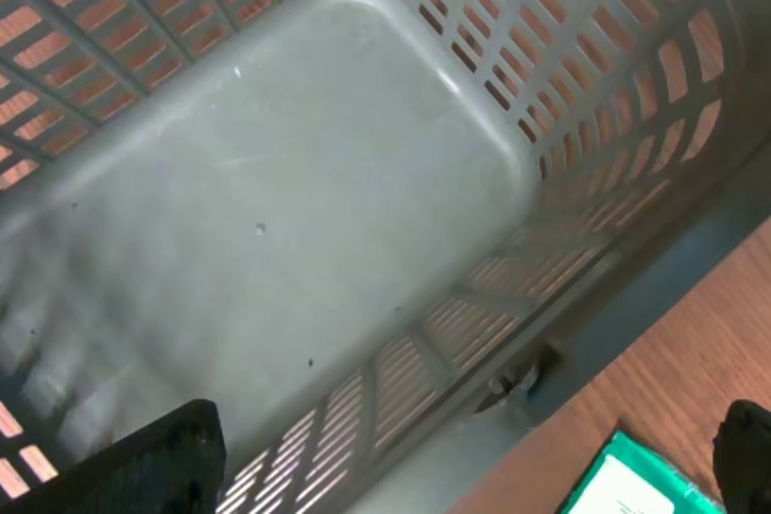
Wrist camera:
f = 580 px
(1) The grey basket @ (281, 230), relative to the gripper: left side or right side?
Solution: left
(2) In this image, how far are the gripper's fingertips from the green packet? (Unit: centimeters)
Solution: 37.2
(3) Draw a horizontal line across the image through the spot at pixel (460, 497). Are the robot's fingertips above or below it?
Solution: above
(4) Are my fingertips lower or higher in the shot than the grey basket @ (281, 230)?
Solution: lower
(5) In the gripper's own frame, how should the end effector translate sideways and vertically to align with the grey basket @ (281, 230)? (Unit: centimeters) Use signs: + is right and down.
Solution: -13.2, 10.7
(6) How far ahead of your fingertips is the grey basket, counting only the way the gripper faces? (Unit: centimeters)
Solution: 29.2
